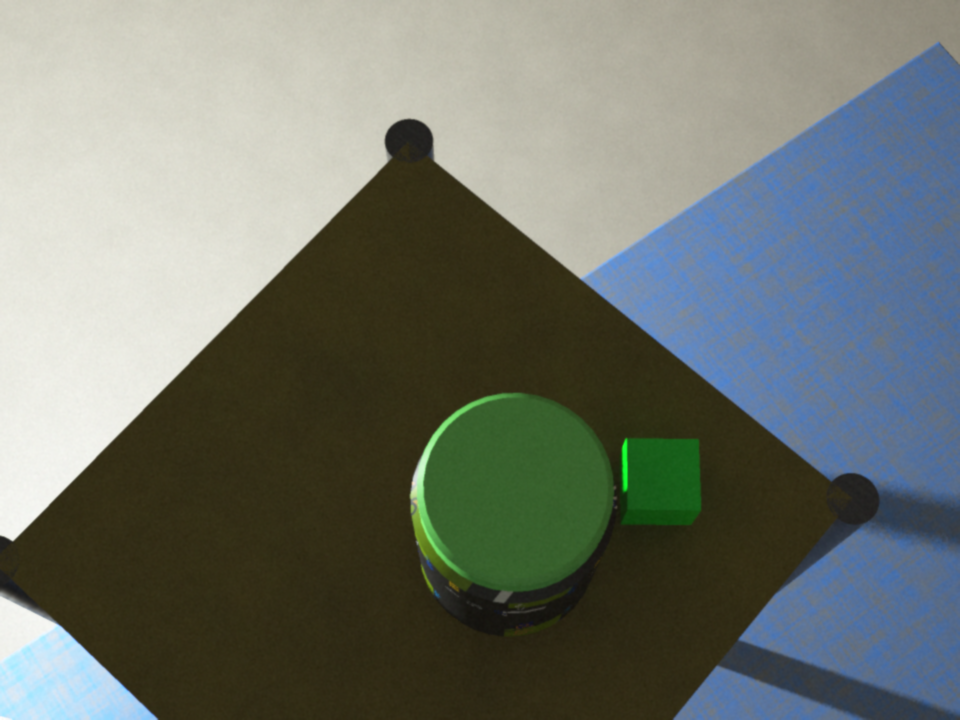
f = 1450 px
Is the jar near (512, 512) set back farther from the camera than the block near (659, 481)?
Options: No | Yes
No
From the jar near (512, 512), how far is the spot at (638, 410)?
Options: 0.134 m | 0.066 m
0.134 m
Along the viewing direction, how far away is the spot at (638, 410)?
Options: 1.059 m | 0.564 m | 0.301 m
0.564 m
